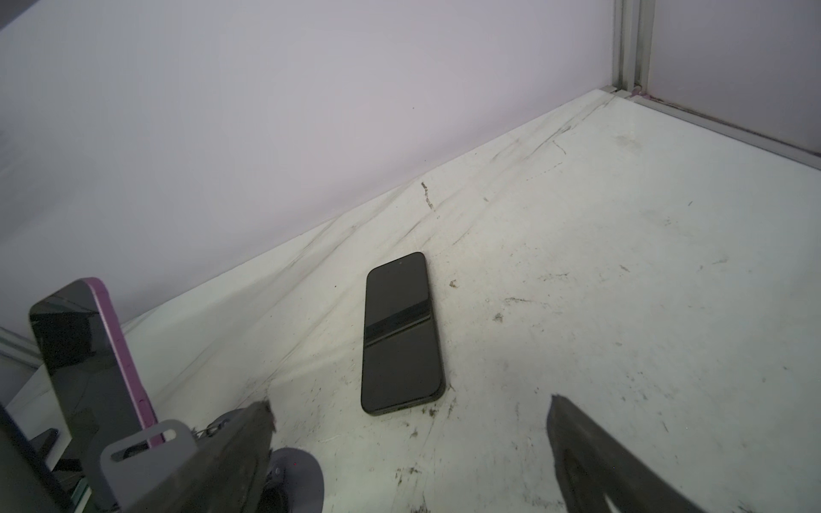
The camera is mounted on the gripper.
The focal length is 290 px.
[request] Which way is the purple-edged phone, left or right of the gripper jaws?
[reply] left
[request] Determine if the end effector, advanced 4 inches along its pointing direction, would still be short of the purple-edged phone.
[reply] no
